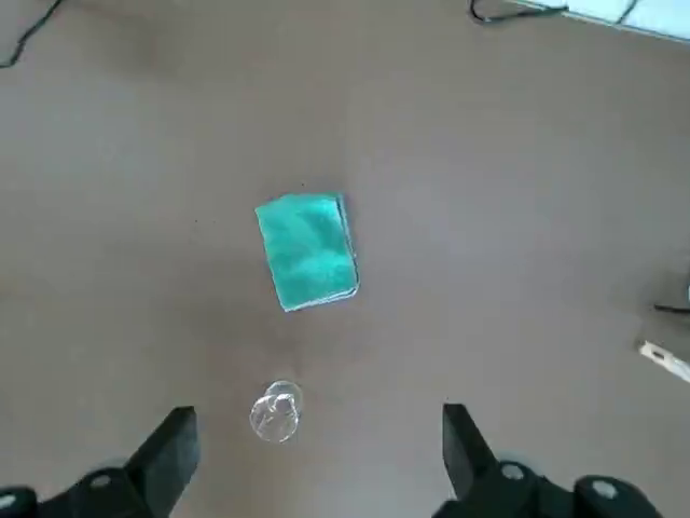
sensor-to-folded green cloth near (307,251) distance: 55.7 centimeters
farther one between the spot at (143,455) and the spot at (74,64): the spot at (74,64)
the spot at (507,84) camera distance: 55.0 centimeters
the spot at (552,220) depth value: 55.6 centimeters
measured depth of the spot at (165,29): 56.6 centimeters
